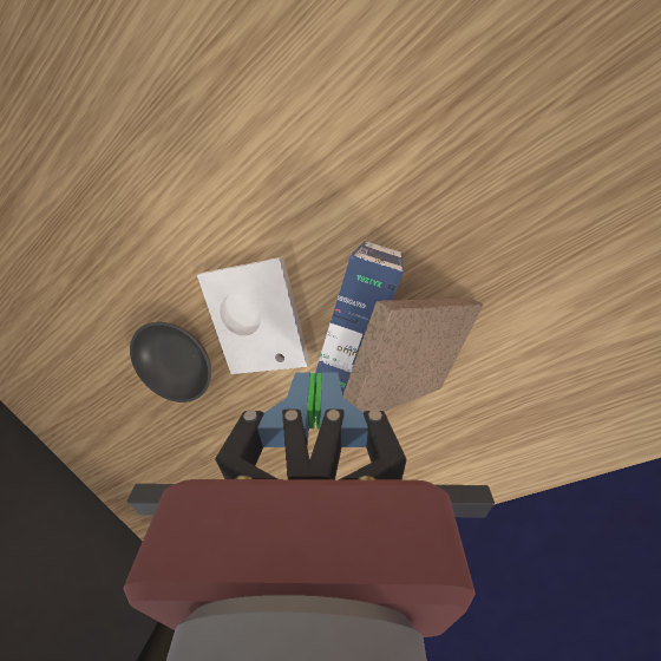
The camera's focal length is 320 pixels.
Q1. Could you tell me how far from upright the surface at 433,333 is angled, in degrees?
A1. 38 degrees

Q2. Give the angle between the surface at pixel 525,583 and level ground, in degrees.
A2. 90 degrees

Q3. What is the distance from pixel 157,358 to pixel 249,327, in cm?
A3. 11.2 cm

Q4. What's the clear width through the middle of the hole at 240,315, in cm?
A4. 3.9 cm

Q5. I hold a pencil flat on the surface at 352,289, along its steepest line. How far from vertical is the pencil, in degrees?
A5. 90 degrees

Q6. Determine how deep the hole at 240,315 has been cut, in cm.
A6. 0.5 cm

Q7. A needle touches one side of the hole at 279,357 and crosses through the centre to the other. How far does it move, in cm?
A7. 0.9 cm

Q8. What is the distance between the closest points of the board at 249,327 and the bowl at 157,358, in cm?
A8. 1.4 cm

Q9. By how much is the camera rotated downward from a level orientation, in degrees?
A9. 66 degrees

